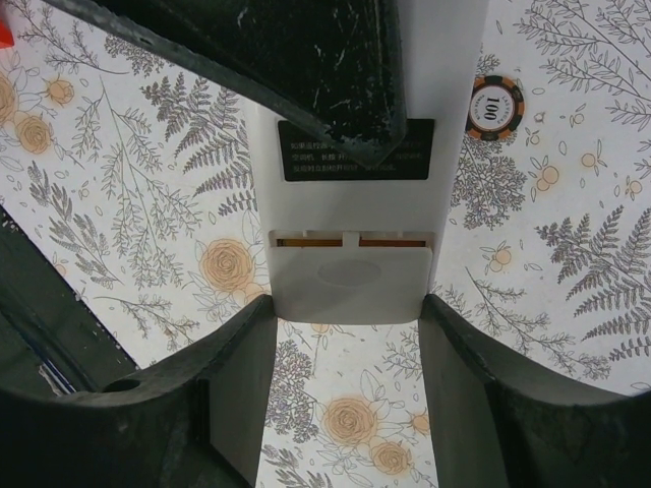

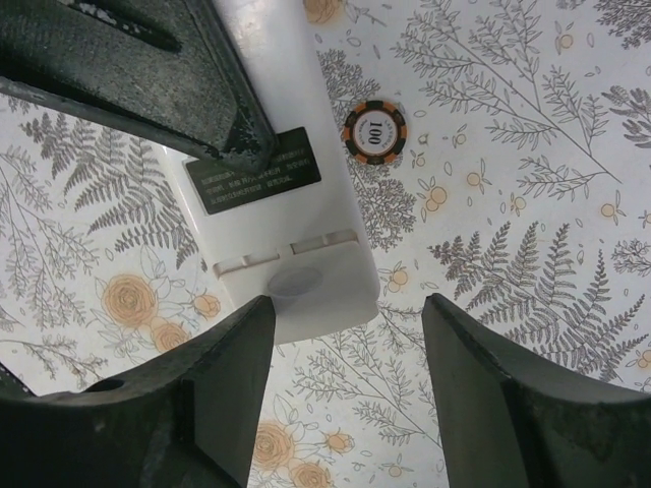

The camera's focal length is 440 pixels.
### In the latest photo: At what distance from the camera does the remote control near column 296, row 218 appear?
5.3 inches

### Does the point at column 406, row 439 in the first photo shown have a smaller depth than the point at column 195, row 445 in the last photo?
no

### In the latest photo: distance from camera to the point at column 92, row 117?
4.3 inches

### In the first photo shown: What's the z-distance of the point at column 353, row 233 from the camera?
4.9 inches

